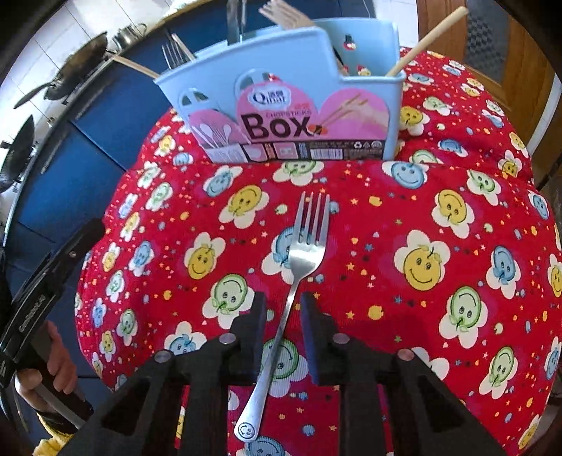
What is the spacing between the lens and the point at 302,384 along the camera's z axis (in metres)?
0.108

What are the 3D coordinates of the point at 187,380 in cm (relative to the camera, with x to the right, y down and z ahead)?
(-3.5, 5.0, 6.2)

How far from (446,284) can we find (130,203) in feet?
1.127

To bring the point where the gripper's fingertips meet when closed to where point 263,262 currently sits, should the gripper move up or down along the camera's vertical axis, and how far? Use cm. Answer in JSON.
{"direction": "up", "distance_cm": 2.3}

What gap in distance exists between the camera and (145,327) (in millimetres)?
159

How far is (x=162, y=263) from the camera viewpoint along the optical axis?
0.178 m

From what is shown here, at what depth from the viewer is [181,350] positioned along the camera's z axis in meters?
0.138

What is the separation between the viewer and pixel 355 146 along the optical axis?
0.494 feet

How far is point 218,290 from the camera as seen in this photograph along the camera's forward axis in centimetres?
15.0

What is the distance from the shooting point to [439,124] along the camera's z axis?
0.147 m

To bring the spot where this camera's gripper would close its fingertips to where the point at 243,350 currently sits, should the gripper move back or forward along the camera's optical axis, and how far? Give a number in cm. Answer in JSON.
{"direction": "back", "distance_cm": 5.4}

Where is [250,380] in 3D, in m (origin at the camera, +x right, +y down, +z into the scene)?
(-0.011, 0.049, 0.066)

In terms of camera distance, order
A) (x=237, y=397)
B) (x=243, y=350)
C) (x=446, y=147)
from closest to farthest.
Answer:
(x=243, y=350), (x=237, y=397), (x=446, y=147)

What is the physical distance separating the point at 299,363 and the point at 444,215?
5.46 inches

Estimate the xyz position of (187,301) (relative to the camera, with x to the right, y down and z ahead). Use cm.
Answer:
(-7.5, 4.6, 15.5)

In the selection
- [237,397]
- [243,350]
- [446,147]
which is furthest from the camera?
[446,147]

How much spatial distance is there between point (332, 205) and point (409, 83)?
0.716ft

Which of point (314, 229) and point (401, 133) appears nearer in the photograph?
point (314, 229)

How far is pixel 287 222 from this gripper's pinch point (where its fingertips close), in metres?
0.056

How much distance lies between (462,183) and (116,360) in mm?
369

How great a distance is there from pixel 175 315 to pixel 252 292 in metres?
0.071

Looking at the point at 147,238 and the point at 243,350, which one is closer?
the point at 243,350

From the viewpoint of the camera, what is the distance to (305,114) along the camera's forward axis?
5.19 inches

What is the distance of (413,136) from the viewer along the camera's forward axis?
0.165 m

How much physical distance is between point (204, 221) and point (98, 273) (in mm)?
190

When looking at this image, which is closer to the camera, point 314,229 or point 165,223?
point 314,229

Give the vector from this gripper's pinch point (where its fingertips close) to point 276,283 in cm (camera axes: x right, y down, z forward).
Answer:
(-0.5, -1.0, 0.9)
